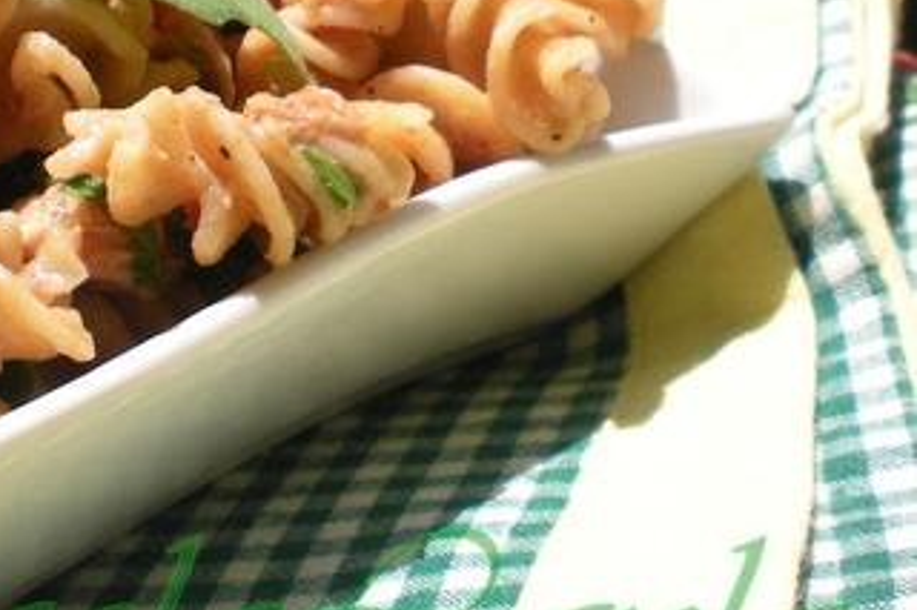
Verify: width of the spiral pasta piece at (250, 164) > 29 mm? nope
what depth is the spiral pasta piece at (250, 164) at 29.7 cm
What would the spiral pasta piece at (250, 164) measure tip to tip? 3.8 cm
